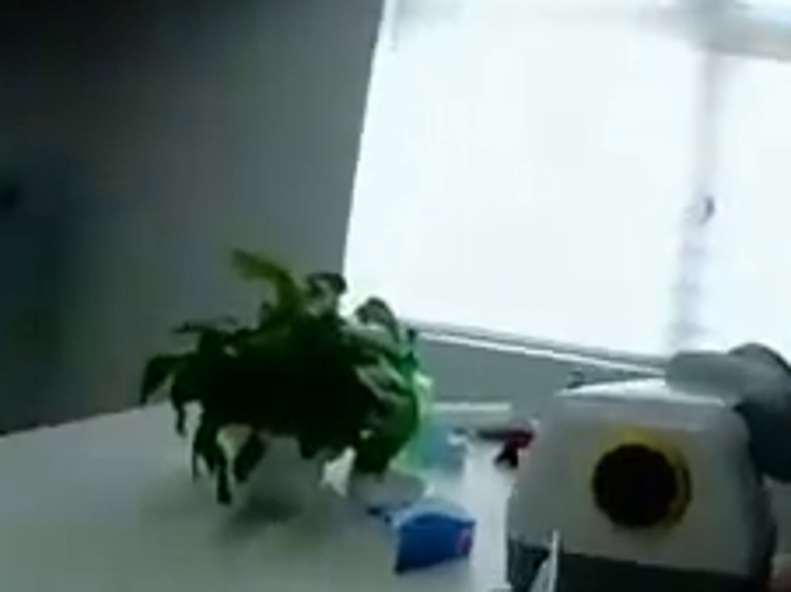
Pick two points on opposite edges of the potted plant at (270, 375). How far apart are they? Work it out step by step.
True size: about 33.0 cm
Opposite edges: (201, 322), (384, 464)
Apparent size = sqrt((384 - 201)^2 + (464 - 322)^2) = 232 px
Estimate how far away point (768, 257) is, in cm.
226.1
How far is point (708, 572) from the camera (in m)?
0.188
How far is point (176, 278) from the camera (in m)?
2.684
